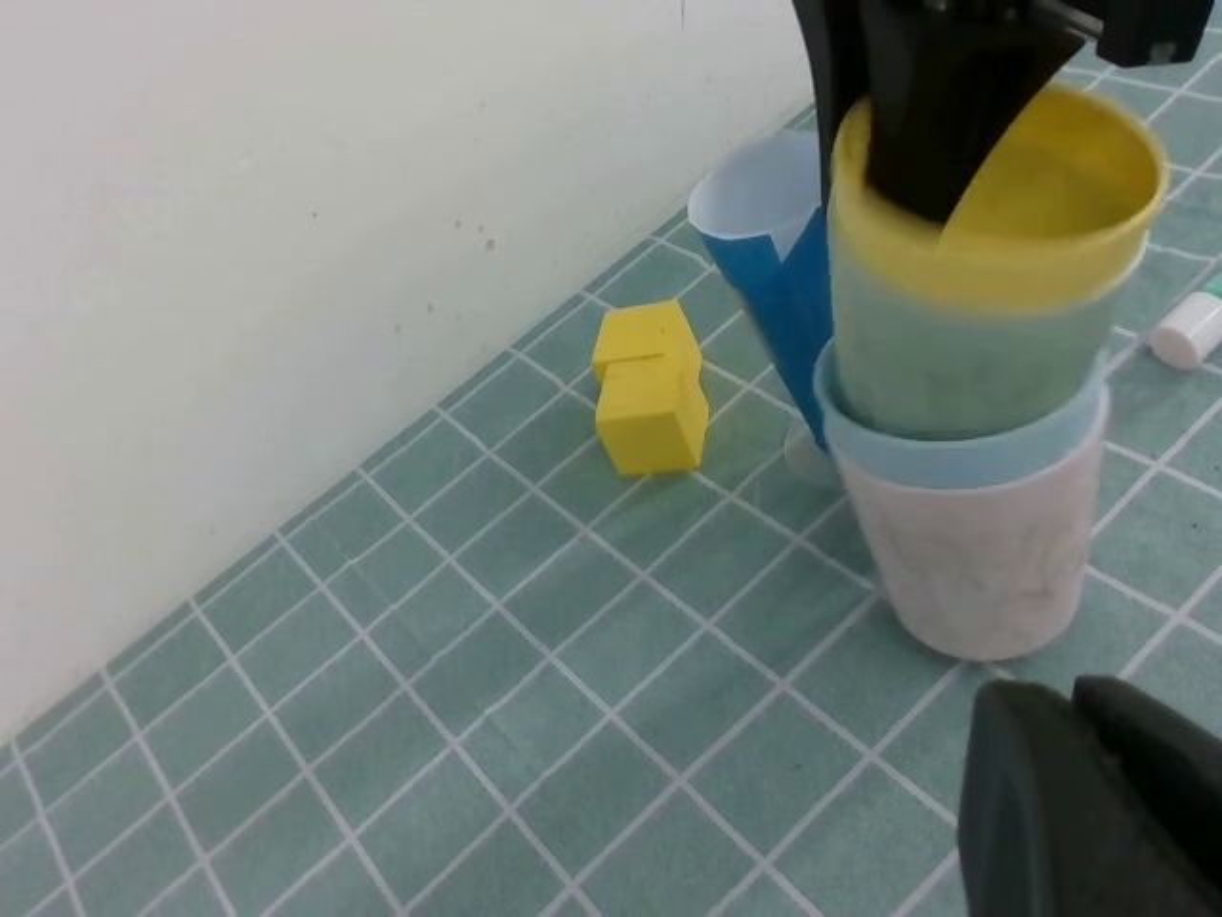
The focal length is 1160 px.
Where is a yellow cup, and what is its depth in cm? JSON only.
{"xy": [974, 319], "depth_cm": 26.2}
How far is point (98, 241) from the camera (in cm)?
46.7
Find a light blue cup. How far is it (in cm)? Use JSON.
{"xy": [1016, 453], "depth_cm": 29.5}
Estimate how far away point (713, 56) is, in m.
0.614
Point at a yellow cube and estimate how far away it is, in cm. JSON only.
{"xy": [652, 419], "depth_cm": 47.7}
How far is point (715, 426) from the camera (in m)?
0.510
